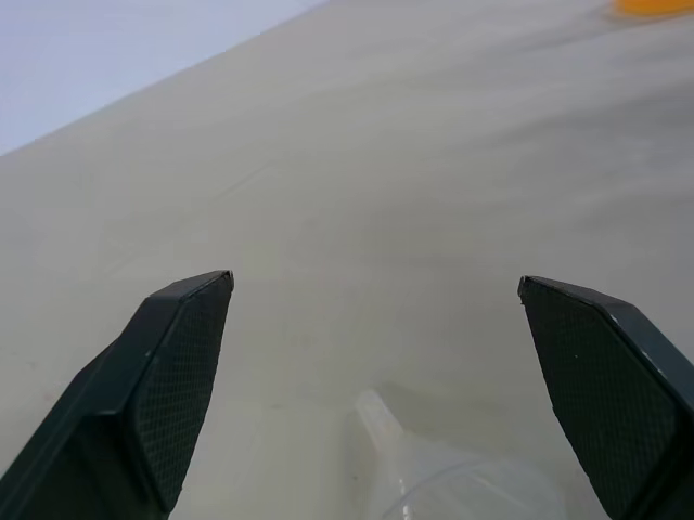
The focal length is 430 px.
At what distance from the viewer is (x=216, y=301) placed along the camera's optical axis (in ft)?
0.293

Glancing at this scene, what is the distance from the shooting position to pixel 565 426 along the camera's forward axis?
0.081 m

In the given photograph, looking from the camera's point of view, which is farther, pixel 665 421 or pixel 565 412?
pixel 565 412

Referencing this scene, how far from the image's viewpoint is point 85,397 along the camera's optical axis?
0.188 feet

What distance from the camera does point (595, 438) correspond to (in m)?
0.072

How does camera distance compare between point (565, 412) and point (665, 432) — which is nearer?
point (665, 432)

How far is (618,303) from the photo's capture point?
2.91 inches

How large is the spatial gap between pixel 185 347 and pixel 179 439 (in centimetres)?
1.5

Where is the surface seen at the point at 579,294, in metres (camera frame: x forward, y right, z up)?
(0.080, 0.044, -0.006)

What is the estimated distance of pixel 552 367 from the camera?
87 millimetres

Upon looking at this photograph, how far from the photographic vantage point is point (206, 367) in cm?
8.2

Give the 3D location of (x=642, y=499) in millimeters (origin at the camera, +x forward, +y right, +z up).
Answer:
(62, 44, -35)

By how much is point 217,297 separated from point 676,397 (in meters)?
0.080

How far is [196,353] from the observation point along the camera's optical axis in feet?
0.252

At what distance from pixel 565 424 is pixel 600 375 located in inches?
0.63

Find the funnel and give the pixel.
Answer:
[434, 471]

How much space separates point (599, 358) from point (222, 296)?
0.074 meters
